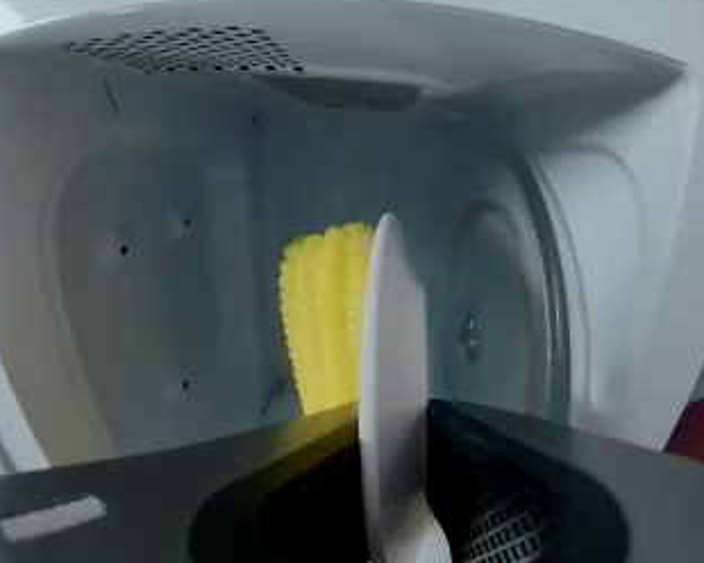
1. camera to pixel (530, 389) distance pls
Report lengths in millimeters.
136 millimeters.
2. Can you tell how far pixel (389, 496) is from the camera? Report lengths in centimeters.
9.5 centimeters.
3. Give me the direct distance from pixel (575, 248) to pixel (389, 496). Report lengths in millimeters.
100 millimeters.
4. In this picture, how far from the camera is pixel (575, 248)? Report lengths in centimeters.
10.1 centimeters.
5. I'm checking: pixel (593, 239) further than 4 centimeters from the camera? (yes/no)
Yes.
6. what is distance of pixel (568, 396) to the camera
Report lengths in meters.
0.109 meters.
